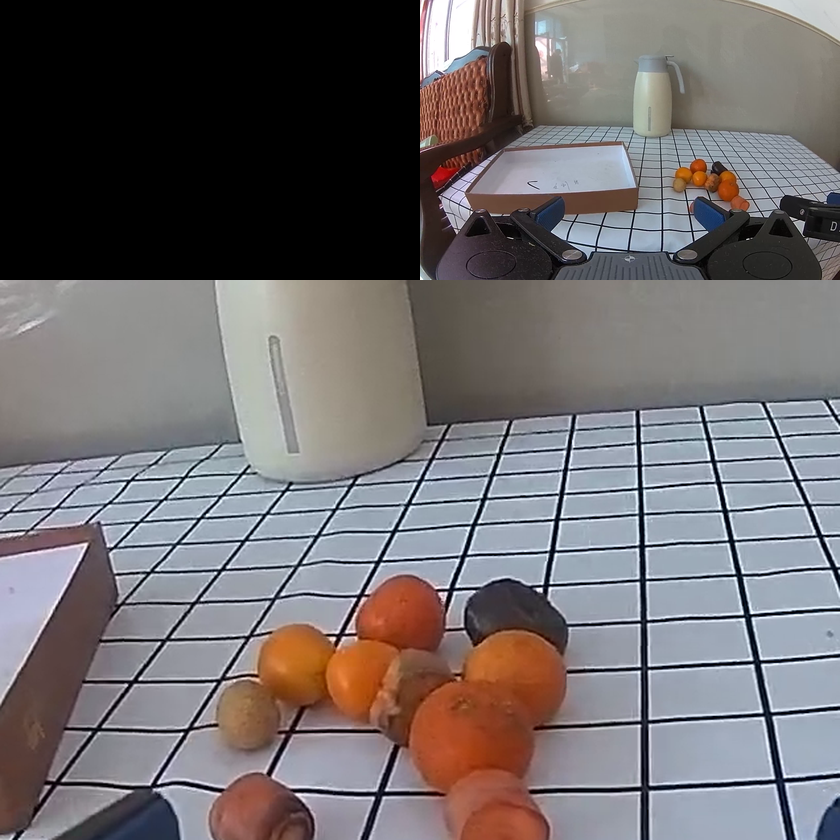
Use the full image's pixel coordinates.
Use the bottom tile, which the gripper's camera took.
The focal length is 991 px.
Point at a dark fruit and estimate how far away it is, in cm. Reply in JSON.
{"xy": [514, 616], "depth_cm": 40.6}
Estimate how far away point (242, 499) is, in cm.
65.1
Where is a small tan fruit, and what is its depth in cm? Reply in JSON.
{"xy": [250, 712], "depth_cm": 37.2}
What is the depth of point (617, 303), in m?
0.72
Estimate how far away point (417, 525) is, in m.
0.58
